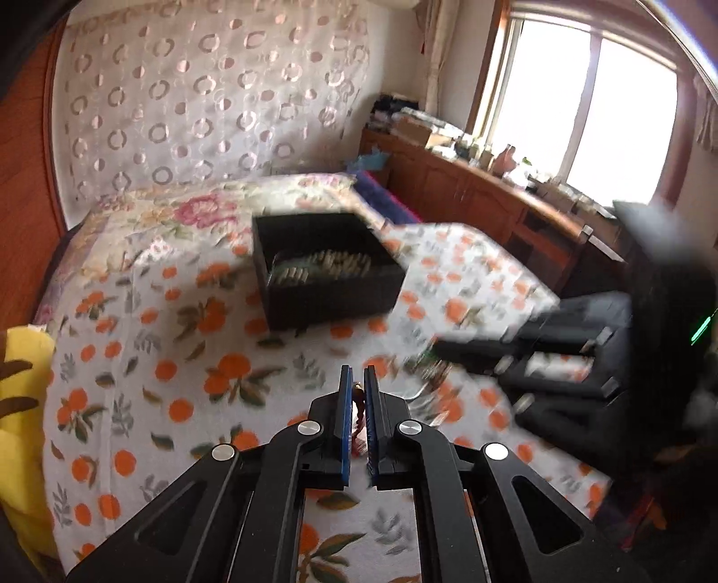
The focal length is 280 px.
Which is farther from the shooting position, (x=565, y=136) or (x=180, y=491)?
(x=565, y=136)

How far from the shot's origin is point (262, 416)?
18.0 cm

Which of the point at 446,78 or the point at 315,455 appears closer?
the point at 315,455

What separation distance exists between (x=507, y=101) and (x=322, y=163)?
156.1 centimetres

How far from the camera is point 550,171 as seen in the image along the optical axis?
4.380 feet

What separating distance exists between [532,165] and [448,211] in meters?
0.669

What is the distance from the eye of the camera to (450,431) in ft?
0.643

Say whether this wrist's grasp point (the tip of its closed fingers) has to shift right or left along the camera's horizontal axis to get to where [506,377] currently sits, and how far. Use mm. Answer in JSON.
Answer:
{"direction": "right", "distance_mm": 76}

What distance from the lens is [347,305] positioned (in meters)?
0.251

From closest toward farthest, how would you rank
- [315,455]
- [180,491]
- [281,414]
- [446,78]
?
[180,491]
[315,455]
[281,414]
[446,78]

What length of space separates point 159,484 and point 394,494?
162 millimetres

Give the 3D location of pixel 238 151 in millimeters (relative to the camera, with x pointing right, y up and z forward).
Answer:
(-869, 1115, 1645)

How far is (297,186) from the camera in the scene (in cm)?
120.6

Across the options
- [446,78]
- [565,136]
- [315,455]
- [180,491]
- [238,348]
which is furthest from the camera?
[446,78]

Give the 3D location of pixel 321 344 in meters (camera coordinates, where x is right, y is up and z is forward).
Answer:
(-0.032, -0.034, 0.240)

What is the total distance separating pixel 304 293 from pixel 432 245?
0.881 ft

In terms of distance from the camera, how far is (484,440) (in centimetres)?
19.2

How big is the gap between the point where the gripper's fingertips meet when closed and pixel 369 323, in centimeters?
14.0

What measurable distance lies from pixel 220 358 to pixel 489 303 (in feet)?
1.042

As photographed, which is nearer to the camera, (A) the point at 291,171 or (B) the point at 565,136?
(B) the point at 565,136

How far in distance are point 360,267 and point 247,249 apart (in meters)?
0.145

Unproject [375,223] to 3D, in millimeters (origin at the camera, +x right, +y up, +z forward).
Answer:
(68, 328, 1067)

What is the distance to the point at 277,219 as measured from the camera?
290mm

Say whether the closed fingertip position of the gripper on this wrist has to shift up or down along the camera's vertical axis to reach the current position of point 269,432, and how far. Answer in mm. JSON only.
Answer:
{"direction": "down", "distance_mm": 55}

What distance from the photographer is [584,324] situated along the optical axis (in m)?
0.123

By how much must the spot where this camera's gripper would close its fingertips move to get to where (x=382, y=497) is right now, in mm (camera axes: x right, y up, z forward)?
(16, -94, 21)

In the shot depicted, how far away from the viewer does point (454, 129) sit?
61.96 inches
